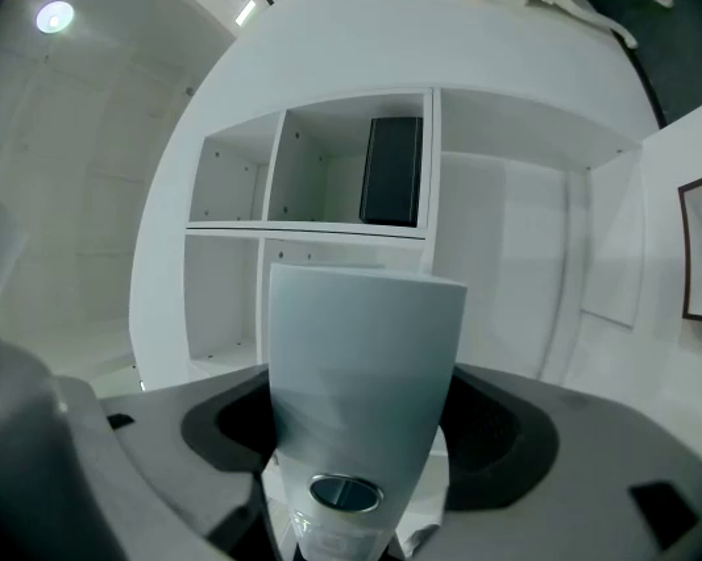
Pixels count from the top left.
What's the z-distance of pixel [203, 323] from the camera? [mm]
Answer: It's 573mm away.
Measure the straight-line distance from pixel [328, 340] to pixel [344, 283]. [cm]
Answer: Somewhere around 1.9cm.
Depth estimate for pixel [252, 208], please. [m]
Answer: Roughly 0.678m from the viewpoint.
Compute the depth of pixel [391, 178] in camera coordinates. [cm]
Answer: Approximately 30.2cm.
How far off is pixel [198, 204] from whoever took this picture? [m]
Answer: Somewhere near 0.478m.
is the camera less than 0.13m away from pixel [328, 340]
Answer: Yes.
